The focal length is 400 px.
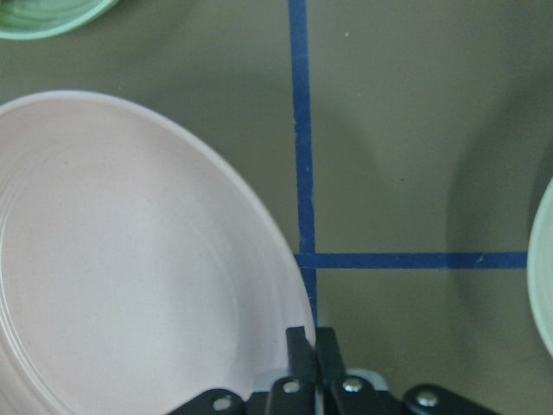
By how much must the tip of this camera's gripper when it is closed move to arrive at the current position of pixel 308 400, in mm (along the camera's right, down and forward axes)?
(-4, -6, -53)

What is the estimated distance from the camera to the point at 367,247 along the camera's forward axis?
0.243 m

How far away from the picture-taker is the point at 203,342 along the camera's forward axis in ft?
0.651

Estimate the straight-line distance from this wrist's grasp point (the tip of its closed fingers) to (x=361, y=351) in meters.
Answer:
0.110

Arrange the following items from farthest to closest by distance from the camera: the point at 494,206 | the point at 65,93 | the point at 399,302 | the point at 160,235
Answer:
the point at 399,302
the point at 494,206
the point at 160,235
the point at 65,93

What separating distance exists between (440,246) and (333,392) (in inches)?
5.89

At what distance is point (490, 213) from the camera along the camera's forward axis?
225 millimetres

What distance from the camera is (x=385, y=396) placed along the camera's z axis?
0.379 ft

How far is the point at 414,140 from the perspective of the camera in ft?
0.741

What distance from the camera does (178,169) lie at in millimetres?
174

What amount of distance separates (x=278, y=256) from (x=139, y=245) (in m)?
0.075

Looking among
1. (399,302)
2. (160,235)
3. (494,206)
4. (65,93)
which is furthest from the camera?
(399,302)

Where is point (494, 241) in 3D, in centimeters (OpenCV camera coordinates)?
(12.3, 1.9, 22.8)

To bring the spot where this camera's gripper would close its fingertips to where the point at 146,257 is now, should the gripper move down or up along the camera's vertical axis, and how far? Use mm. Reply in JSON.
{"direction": "up", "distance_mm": 34}

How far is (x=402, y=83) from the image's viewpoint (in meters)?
0.221

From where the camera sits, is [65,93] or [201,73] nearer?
[65,93]

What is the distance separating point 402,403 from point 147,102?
219mm

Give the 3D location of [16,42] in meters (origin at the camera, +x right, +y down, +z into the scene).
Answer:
(-0.171, -0.109, 0.261)

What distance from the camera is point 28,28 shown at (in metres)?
0.239

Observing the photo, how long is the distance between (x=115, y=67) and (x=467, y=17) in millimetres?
206

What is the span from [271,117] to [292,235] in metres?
0.073

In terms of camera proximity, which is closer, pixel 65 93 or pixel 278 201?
pixel 65 93

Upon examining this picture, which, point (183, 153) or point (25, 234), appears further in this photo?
point (25, 234)

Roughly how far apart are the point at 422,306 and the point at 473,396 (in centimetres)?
6.7

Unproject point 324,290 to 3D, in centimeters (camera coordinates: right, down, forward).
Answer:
(2.9, 5.2, 25.3)

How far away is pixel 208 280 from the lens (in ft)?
0.625

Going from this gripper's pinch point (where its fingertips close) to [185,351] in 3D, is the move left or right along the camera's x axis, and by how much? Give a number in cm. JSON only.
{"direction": "left", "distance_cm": 6.0}
